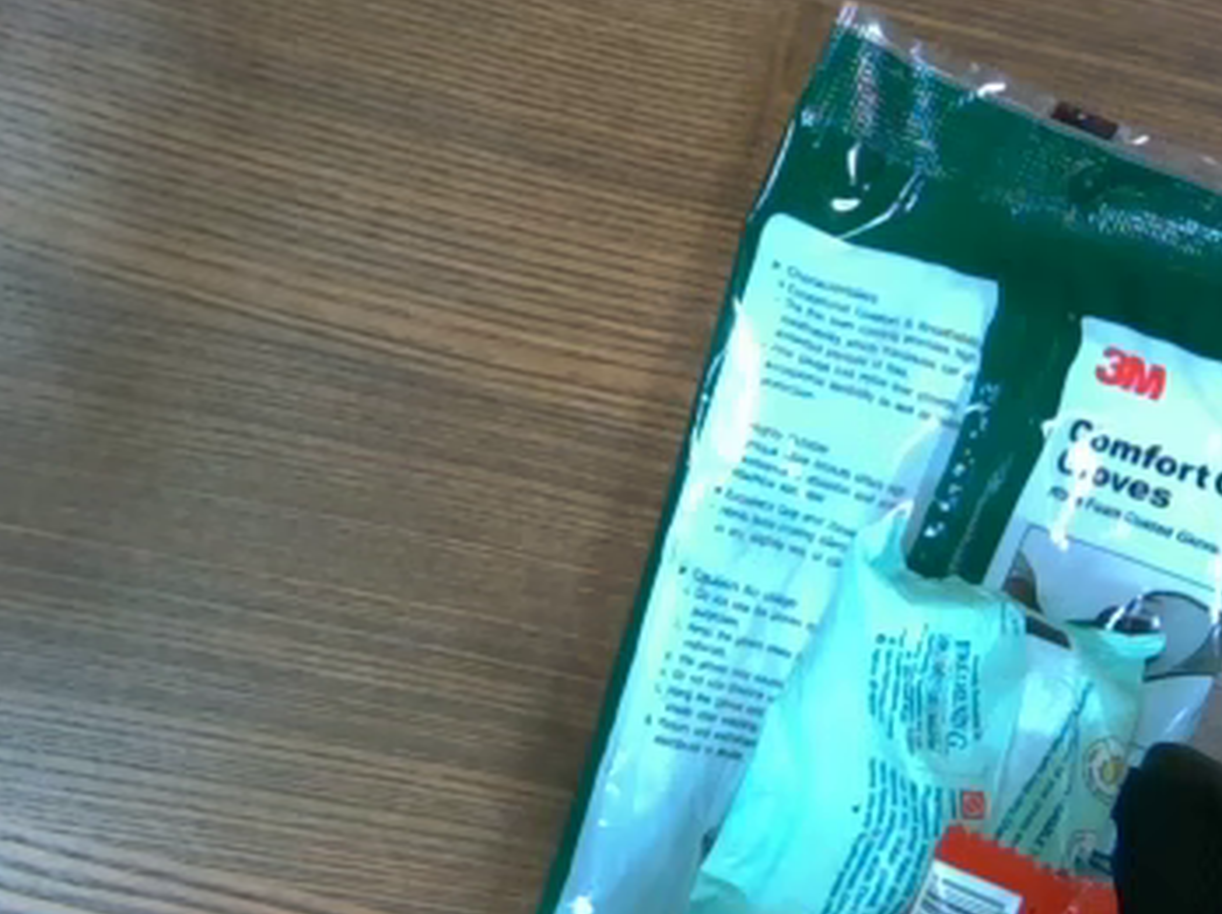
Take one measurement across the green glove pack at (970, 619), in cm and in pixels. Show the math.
Real size ≈ 12.4 cm
Edges: (668, 519), (1203, 697)
Size in pixels = √((1203 - 668)² + (697 - 519)²) = 564 px
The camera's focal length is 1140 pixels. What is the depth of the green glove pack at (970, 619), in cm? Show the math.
Depth = focal length · real size / size in pixels = 1140 · 12.4 / 564 = 25.1 cm
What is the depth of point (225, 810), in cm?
24.8
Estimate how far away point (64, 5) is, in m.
0.24
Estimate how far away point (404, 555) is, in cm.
24.8
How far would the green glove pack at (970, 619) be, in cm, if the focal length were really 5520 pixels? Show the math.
Depth = focal length · real size / size in pixels = 5520 · 12.4 / 564 = 121.4 cm
